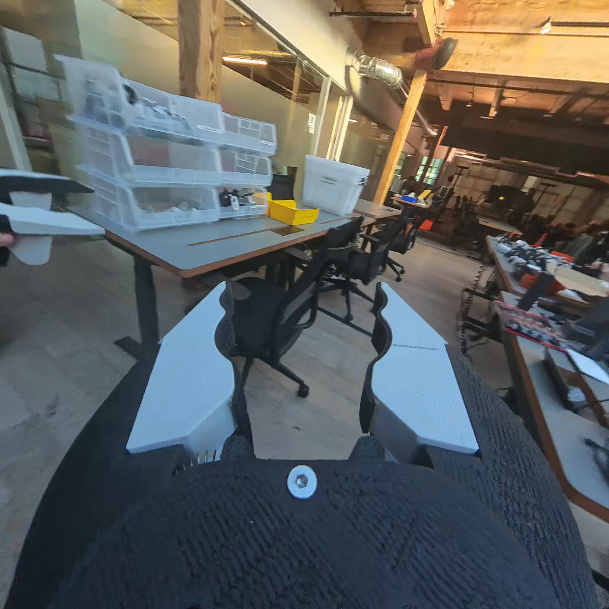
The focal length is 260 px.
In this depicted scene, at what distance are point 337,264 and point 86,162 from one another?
5.453 feet

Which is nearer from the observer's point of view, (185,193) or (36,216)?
(36,216)

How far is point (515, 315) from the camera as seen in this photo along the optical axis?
106.8 cm

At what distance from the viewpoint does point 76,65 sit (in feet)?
2.81

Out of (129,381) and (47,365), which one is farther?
(47,365)

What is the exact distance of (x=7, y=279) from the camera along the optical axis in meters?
1.79

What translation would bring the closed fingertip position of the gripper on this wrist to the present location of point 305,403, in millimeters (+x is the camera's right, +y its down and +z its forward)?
(8, 565, 1272)

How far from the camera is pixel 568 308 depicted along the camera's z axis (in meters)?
1.34

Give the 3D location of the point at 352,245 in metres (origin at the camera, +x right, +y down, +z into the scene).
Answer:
(0.184, -0.228, 0.980)

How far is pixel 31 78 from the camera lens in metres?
2.59

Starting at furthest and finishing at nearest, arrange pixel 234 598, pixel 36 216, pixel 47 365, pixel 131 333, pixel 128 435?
pixel 131 333 > pixel 47 365 > pixel 36 216 > pixel 128 435 > pixel 234 598

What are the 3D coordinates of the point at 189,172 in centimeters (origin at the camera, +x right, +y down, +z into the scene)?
(-48.0, -55.0, 106.6)

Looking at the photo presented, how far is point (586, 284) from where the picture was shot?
1.50m

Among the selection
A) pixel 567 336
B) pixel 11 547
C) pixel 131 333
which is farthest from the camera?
pixel 131 333

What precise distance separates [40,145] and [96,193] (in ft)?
11.58

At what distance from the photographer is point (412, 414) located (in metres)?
0.07

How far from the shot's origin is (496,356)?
2.29 metres

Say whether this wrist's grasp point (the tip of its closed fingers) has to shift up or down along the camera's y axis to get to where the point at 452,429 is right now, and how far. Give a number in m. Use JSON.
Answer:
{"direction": "down", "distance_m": 0.044}

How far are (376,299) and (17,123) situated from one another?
499.8 centimetres

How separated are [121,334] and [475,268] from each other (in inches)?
215.10

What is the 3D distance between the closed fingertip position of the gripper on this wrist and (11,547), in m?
1.30

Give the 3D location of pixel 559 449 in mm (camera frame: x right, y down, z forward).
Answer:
(558, 316, 558)

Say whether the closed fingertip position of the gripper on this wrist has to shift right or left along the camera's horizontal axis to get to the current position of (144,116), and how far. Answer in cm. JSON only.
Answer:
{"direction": "left", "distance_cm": 53.5}

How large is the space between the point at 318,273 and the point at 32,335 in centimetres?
163.0

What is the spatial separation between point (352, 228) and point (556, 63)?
5.56 metres

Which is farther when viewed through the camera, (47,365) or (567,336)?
(47,365)

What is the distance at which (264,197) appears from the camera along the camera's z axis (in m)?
1.59
